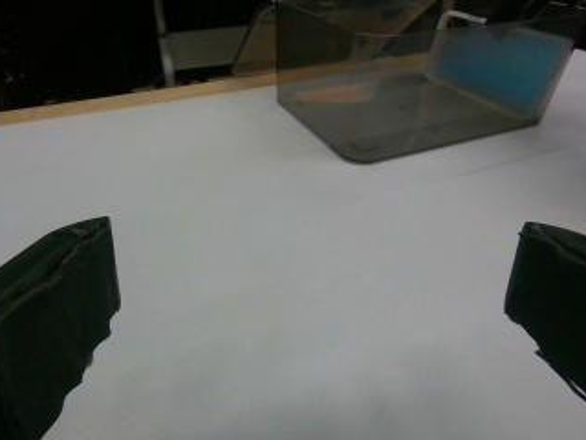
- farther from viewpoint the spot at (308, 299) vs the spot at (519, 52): The spot at (519, 52)
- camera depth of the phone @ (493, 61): 318 millimeters
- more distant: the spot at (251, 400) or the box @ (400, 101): The box @ (400, 101)
